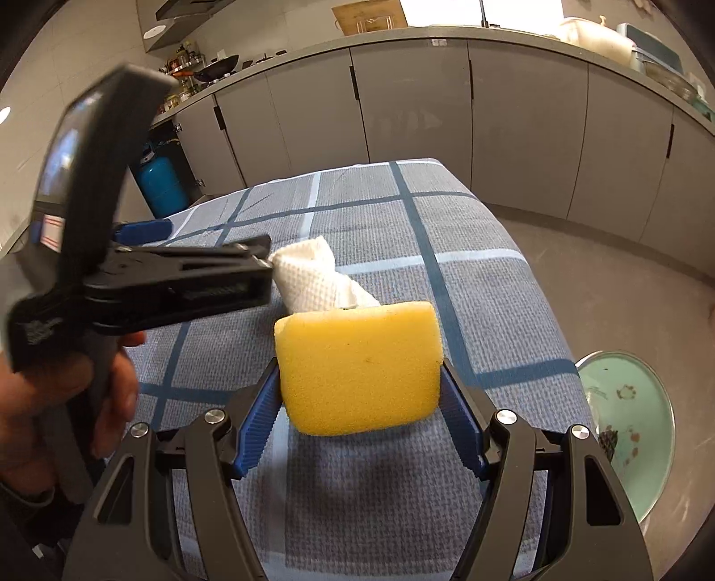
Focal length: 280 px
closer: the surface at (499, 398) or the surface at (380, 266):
the surface at (499, 398)
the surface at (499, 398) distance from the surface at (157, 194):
2.02 m
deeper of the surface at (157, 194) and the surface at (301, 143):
the surface at (157, 194)
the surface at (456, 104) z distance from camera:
0.76 m
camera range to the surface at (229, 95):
1.02 m
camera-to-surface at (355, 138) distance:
1.02 m
